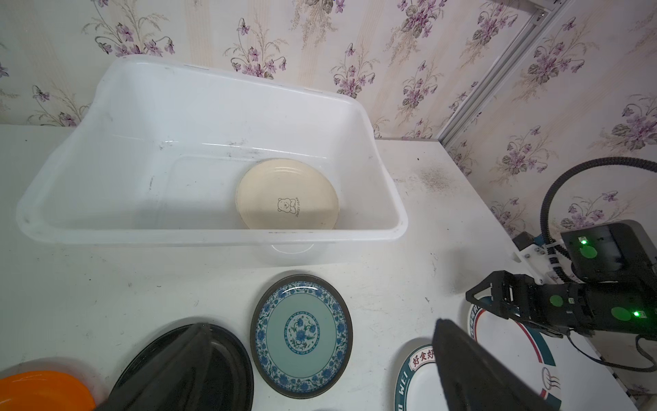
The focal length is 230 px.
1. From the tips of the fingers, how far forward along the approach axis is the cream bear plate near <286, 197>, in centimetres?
About 34.4 centimetres.
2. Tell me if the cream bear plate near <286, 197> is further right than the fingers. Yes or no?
no
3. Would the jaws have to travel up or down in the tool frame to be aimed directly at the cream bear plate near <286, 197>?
In gripper coordinates, pointing straight at the cream bear plate near <286, 197> requires the gripper to move down.
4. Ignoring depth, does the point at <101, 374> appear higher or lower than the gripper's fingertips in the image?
The point at <101, 374> is lower in the image.
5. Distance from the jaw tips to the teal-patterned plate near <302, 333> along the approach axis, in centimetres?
16.2 centimetres or so.
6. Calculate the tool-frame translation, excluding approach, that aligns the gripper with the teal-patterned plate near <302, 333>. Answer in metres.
The gripper should go 0.033 metres left and 0.229 metres down.
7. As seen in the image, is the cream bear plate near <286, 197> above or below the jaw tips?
The cream bear plate near <286, 197> appears above the jaw tips in the image.
